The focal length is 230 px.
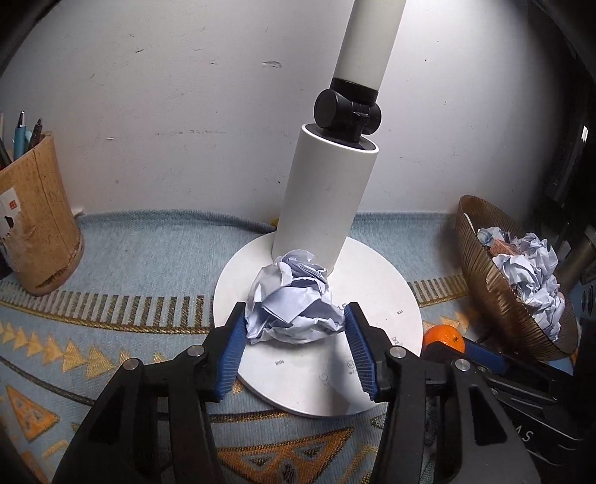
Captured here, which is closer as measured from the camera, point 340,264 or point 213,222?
point 340,264

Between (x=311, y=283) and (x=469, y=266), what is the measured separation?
0.180 m

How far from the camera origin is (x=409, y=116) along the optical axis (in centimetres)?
16.8

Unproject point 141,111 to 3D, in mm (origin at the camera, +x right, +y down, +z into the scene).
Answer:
(-120, -107, 124)

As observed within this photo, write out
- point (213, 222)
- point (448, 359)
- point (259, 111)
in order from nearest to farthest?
point (448, 359)
point (259, 111)
point (213, 222)

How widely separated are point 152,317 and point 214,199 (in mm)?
116

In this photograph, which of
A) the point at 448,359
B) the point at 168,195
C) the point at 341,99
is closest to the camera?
the point at 341,99

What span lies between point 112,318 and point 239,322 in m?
0.111

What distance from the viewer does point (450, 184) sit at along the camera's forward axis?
0.773 feet

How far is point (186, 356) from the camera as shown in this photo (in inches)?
2.73

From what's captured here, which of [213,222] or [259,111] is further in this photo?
[213,222]

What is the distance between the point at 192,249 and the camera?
0.185 m

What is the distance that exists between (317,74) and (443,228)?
259 millimetres

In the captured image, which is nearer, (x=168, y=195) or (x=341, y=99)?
(x=341, y=99)

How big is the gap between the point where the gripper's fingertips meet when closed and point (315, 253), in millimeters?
37

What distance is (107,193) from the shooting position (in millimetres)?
160

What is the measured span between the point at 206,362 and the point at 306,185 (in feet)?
0.317

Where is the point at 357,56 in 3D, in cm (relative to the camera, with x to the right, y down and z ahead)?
(2.9, -9.0, 7.6)

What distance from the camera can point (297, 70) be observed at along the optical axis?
13.2cm

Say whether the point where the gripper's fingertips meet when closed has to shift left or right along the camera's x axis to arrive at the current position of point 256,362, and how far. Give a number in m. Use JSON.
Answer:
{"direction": "left", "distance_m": 0.022}

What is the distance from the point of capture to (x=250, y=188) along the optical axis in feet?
0.645

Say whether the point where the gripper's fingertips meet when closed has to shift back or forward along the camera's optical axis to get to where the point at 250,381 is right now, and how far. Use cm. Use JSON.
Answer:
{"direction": "back", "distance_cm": 2.4}

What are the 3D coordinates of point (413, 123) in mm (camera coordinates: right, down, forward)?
(112, -120, 173)

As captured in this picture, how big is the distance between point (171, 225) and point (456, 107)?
31.6cm

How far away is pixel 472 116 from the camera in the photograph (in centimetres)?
16.9

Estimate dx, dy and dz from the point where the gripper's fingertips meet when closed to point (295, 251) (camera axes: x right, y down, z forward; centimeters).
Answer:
(0.0, -3.3, -0.6)

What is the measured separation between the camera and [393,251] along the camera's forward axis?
23.8 cm
